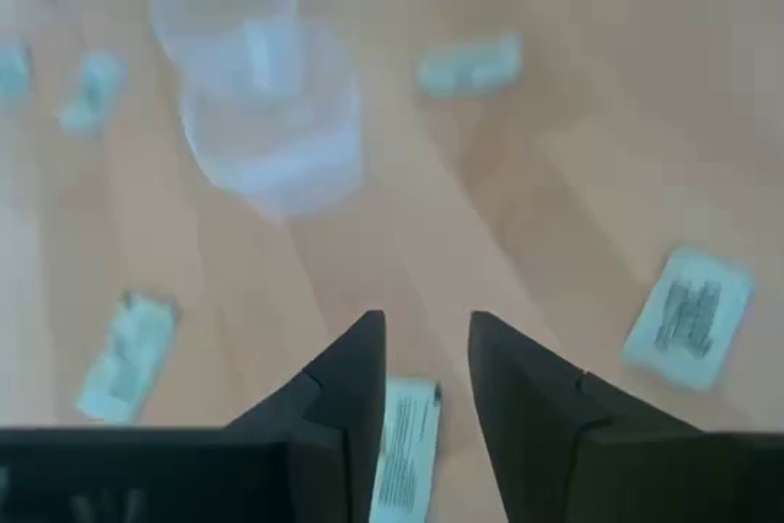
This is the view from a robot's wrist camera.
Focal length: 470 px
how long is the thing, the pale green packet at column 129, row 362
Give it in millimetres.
I make the pale green packet at column 129, row 362 about 61 mm.
